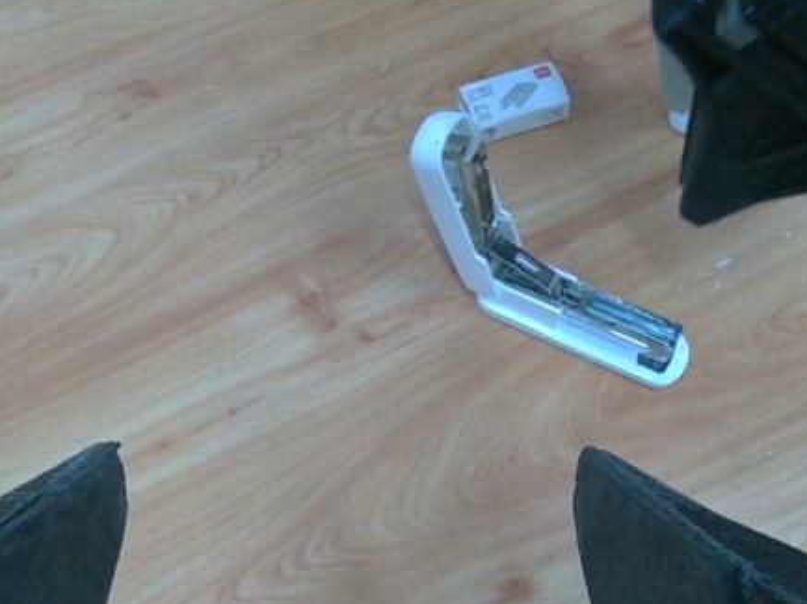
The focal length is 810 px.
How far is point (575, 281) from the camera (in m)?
0.38
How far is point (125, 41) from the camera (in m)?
0.49
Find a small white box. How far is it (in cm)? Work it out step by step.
Location: (517, 101)
Edges: (508, 74), (524, 131)
Apparent span = sqrt((524 - 508)^2 + (131 - 74)^2) = 59 px
Actual span ≈ 3.3 cm
Distance = focal length * actual span / apparent span = 810 * 3.3 / 59 = 45.3 cm
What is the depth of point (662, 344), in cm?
37.6
